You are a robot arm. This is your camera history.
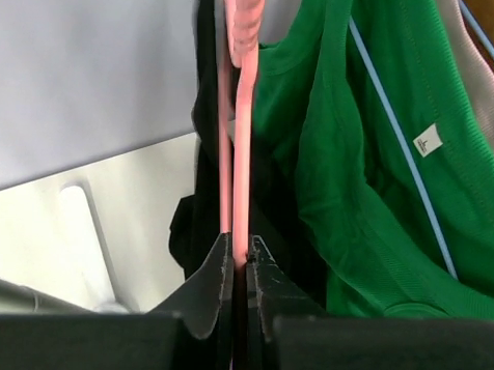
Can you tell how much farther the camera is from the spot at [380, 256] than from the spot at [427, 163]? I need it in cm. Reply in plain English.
Around 6.0 cm, I think.
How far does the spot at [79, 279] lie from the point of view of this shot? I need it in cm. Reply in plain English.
Close to 48.6 cm.
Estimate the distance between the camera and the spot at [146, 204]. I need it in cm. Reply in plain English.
The spot at [146, 204] sits about 52.8 cm away.
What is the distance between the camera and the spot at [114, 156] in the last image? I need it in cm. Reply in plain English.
55.5 cm from the camera.
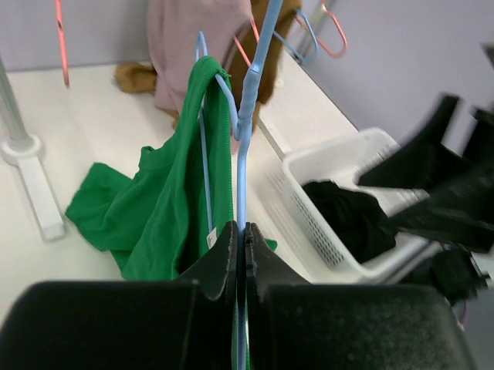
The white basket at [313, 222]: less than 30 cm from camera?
no
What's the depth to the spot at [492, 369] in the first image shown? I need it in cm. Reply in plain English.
The depth is 3.1 cm.
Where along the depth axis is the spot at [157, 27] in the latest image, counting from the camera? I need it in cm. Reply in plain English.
I'd say 60.6 cm.
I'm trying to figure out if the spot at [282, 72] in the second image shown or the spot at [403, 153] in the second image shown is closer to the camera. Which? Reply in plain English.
The spot at [403, 153] in the second image shown is in front.
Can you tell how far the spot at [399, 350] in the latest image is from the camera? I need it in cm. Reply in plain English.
Maybe 2.9 cm.
